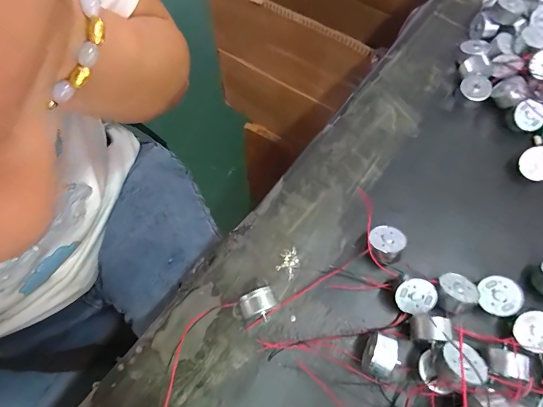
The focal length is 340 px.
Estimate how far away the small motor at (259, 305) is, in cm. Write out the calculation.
Edges: (237, 304), (277, 304)
Real span: about 2.4 cm
Span in the image = 277 - 237 = 40 px
Distance from the camera = focal length * real span / span in the image = 340 * 2.4 / 40 = 20.4 cm
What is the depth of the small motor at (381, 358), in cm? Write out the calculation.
Edges: (379, 332), (379, 378)
Real span: about 2.7 cm
Span in the image = 378 - 332 = 46 px
Distance from the camera = focal length * real span / span in the image = 340 * 2.7 / 46 = 20.0 cm
